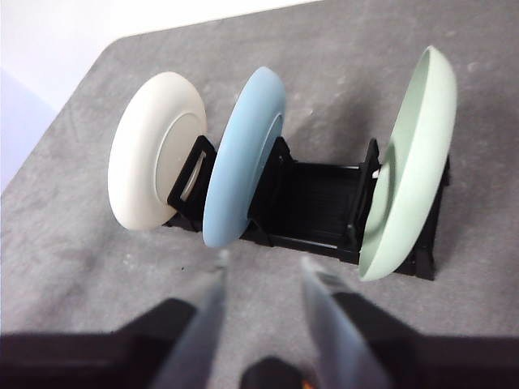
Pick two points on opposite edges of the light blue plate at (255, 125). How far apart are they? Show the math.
Physical span ≈ 17.8 cm
Opposite edges: (211, 246), (274, 73)
Apparent span = √((274 - 211)² + (246 - 73)²) = 184 px
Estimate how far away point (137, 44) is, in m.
0.893
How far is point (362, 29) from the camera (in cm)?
57.7
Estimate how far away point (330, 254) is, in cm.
40.2
